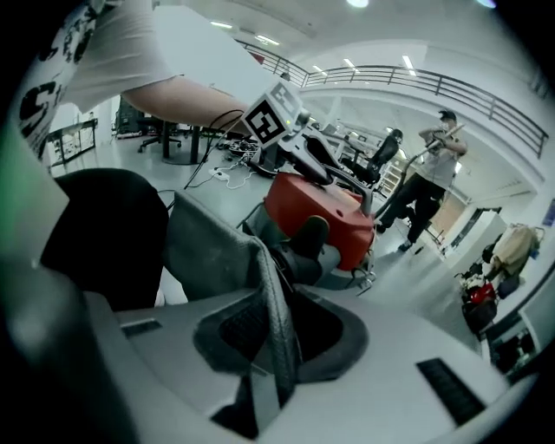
Pixel x=342, y=143 — depth?
=> 155.2 centimeters.
Depth of pixel x=308, y=226 from the viewer?
=> 13.1 centimeters.
How far away does the dark rounded stub seen at x=309, y=233 sit from the point where this was shot?
=> 13.3 centimeters.
Compared to pixel x=346, y=178, how much farther from the lens is pixel x=362, y=179?
=> 149.3 centimeters.
